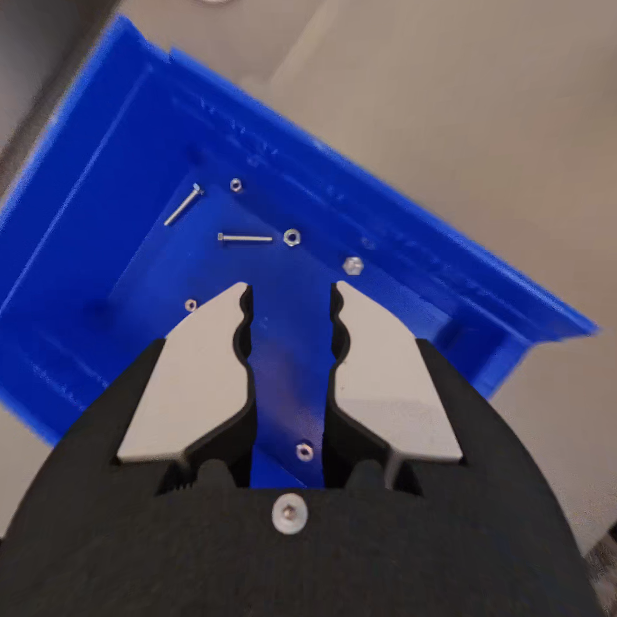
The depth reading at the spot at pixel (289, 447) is twenty-five centimetres.
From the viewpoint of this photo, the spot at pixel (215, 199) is twenty-five centimetres away.
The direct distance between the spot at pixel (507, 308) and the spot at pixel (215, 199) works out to twenty-three centimetres.
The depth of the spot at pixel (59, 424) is sixteen centimetres.
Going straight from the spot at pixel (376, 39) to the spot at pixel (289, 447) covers thirty-four centimetres.
